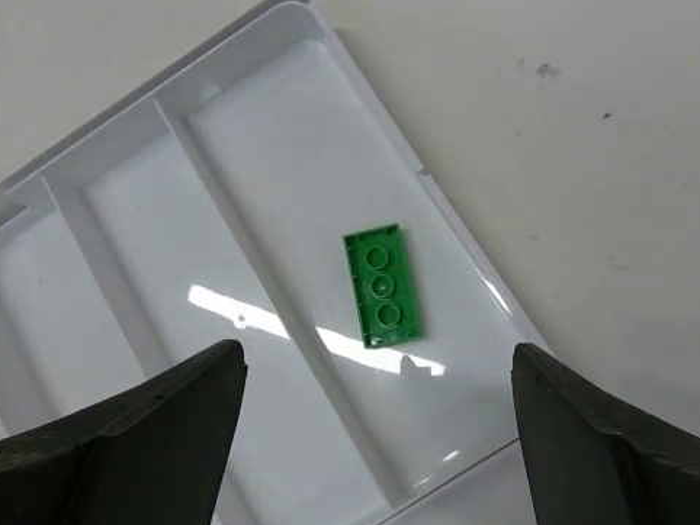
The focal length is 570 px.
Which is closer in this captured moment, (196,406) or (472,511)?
(196,406)

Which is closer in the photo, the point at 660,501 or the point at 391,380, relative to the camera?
the point at 660,501

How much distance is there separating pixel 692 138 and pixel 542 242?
101 millimetres

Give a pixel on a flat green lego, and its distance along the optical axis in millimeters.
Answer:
(385, 289), 313 millimeters

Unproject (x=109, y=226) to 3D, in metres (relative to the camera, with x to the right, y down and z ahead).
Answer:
(-0.147, -0.021, 0.364)

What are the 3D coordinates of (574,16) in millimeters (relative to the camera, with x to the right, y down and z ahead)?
(131, -144, 326)

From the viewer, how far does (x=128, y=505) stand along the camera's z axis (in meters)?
0.09

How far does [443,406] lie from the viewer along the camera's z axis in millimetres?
302

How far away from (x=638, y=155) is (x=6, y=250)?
38.7 centimetres

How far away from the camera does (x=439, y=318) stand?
0.31 metres

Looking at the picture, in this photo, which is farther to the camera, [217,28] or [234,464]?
[217,28]

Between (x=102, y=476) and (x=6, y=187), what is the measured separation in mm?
318

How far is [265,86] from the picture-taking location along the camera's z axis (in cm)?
35.6

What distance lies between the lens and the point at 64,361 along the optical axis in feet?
1.17

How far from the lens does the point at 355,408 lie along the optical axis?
1.026 feet

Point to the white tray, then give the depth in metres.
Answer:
(421, 173), 0.291 metres

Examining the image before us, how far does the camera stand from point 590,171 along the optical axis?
0.31m

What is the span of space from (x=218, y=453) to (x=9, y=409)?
0.832 ft

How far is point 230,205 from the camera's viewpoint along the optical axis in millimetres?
348
